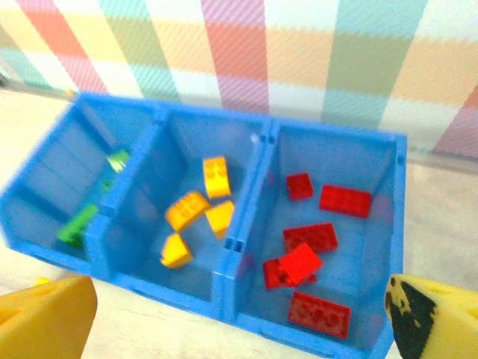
<question>How far is the green lego at pixel (x=70, y=235) to the red lego at pixel (x=326, y=317)?</question>
<answer>Close to 0.350 metres.</answer>
<question>Which one is less deep in the scene, the green lego at pixel (x=70, y=235) or the red lego at pixel (x=326, y=317)?</question>
<answer>The closer one is the red lego.</answer>
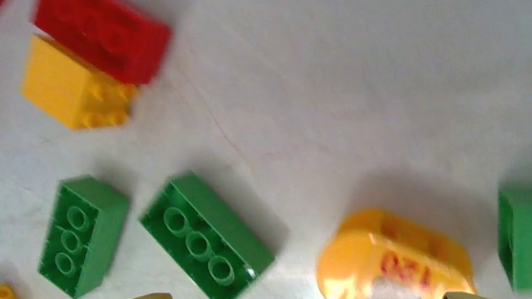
<question>How far is the orange lego at pixel (x=387, y=269) to the yellow brick at pixel (x=62, y=84)?</question>
<answer>Close to 0.169 metres.</answer>
<question>Which one is less deep in the scene, the red lego at pixel (x=90, y=21) or the orange lego at pixel (x=387, y=269)?</question>
<answer>The closer one is the orange lego.</answer>
